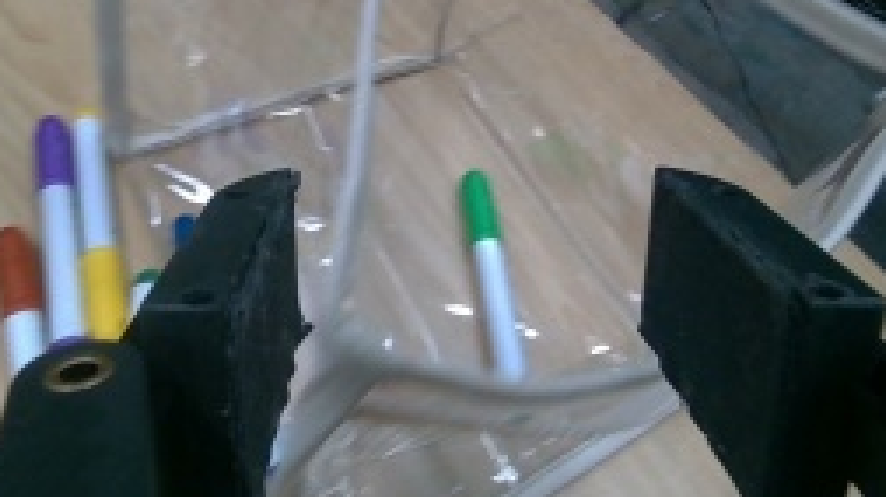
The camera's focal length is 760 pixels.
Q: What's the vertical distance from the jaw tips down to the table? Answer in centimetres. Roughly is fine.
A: 23 centimetres
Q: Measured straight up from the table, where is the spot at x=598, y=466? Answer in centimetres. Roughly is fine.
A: 0 centimetres
